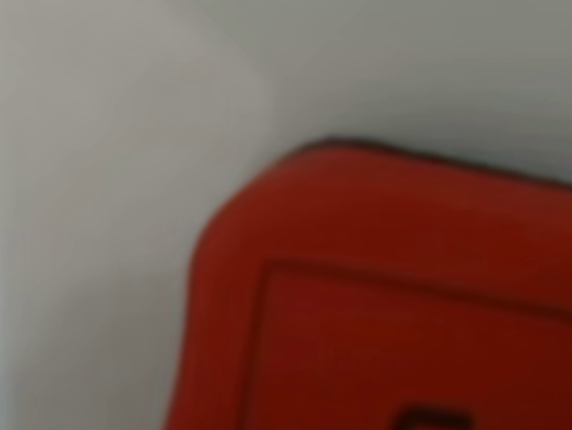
the surface at [306, 255] → the surface at [484, 252] length: 0.5 in.
the surface at [484, 250] → the surface at [419, 297] length: 0.2 in.
the surface at [228, 18] → the surface at [52, 304] length: 1.2 in.
the surface at [484, 250] depth value: 3.9 in.
